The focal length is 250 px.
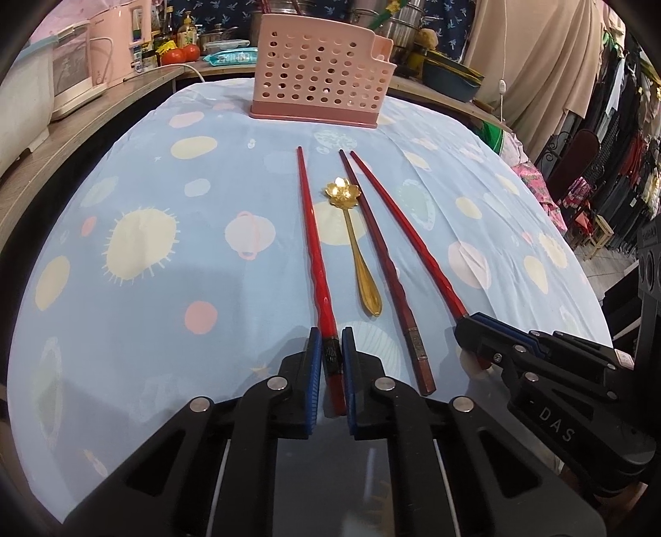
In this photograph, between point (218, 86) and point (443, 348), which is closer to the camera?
point (443, 348)

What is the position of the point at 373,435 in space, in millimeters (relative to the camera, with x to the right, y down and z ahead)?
(12, 49, 62)

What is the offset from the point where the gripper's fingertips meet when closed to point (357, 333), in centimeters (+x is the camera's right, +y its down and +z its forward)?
(1.5, 0.1, 0.5)

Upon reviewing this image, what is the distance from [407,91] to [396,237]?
63.5 centimetres

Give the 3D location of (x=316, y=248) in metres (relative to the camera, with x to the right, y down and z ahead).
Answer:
(-0.010, -0.012, 0.162)

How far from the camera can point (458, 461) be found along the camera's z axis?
0.04 m

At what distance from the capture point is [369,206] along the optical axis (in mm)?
203

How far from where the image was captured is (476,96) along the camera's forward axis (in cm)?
90.9

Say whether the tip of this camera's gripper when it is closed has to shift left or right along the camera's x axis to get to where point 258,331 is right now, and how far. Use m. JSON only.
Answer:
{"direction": "left", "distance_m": 0.038}

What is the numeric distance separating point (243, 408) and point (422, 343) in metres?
0.11

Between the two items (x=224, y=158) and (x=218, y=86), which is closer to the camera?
(x=224, y=158)

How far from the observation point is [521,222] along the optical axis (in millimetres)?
258

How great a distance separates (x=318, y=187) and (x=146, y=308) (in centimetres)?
15.9

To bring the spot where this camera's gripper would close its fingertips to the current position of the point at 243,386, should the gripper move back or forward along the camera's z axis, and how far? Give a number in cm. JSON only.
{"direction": "back", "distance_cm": 2.4}

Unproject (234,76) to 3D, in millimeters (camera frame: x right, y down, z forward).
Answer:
(-252, -495, 483)

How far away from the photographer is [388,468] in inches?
3.65

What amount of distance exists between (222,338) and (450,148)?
15.92 inches

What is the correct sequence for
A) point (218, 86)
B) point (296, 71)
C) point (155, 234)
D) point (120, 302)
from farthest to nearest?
point (218, 86) > point (296, 71) > point (155, 234) > point (120, 302)

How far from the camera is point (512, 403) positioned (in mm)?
79

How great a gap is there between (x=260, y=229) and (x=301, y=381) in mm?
115

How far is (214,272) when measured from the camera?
0.14 meters

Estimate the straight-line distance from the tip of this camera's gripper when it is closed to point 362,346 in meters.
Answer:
0.02

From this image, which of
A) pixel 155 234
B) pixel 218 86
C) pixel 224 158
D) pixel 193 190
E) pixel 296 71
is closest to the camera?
pixel 155 234

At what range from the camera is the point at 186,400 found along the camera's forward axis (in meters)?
0.10

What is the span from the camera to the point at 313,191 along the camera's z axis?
7.93 inches

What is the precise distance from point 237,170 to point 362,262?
5.41 inches

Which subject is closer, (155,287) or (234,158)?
(155,287)
